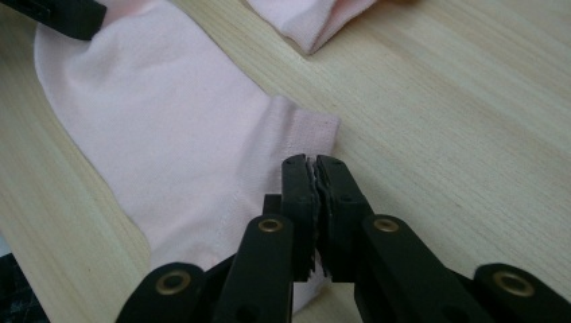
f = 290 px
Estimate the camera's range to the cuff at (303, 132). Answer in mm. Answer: 103 millimetres or so.
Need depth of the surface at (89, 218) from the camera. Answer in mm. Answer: Its depth is about 131 millimetres.
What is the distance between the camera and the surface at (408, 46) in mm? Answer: That's 130 millimetres.
